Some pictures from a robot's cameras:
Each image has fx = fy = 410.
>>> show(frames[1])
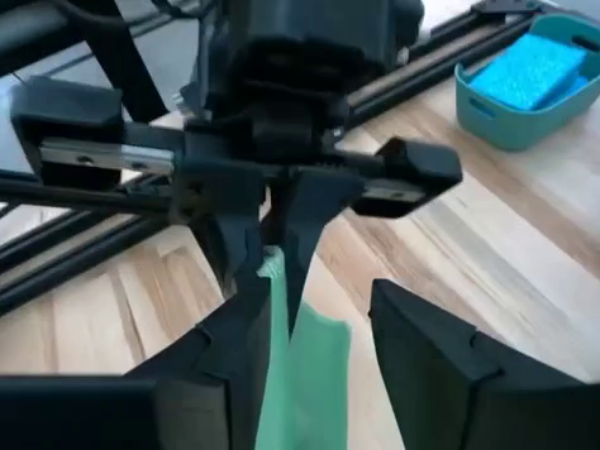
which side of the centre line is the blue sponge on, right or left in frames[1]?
Right.
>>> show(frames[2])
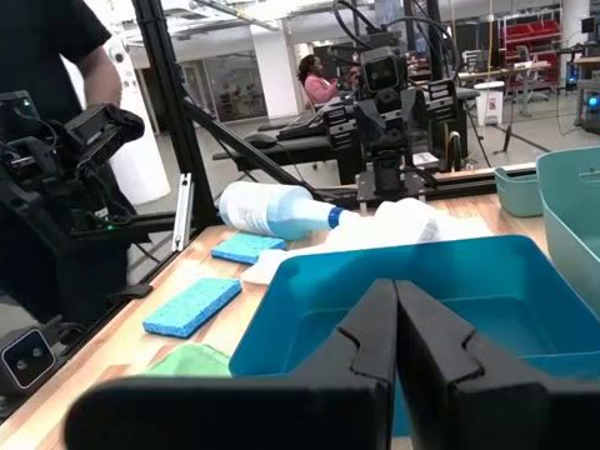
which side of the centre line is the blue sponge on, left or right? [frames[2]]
Left.
